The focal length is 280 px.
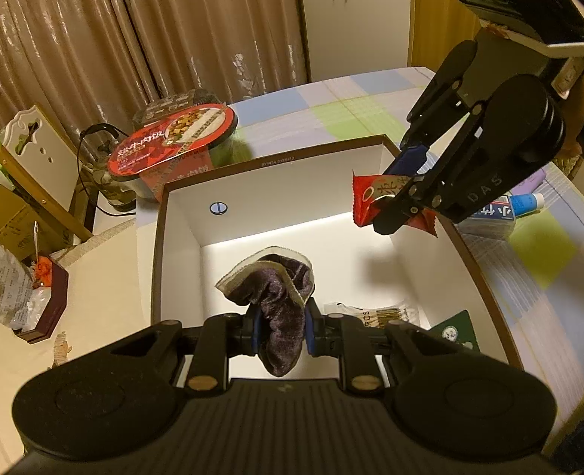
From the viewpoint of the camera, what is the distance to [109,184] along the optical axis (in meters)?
0.81

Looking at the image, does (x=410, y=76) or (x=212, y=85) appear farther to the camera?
(x=212, y=85)

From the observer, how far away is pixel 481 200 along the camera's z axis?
0.366ft

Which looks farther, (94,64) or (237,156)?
(94,64)

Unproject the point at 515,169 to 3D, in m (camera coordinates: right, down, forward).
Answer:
(0.100, -0.030, 0.092)

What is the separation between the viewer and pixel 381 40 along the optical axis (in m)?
0.72

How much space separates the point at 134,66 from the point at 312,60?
3.099 feet

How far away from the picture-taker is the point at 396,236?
1.043 feet

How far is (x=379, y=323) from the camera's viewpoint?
250mm

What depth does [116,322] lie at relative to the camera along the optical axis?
58.4 cm

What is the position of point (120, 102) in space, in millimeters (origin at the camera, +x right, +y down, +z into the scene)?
(-906, -719, 1144)

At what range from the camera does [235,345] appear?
101mm

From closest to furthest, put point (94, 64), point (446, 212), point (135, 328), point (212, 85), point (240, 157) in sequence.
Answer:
point (446, 212)
point (240, 157)
point (135, 328)
point (94, 64)
point (212, 85)

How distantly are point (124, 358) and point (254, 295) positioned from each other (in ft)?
0.25

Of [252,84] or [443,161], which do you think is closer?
[443,161]

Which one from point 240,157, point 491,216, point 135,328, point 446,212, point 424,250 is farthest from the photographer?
point 135,328

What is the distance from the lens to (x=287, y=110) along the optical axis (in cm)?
53.6

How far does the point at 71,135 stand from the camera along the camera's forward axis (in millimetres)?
1092

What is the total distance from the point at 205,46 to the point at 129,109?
21.00 inches

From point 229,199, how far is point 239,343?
0.22 m

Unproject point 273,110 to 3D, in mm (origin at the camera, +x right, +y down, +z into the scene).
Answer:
(-38, -265, 539)

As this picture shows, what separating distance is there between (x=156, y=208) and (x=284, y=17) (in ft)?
4.28

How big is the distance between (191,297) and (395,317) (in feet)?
0.68
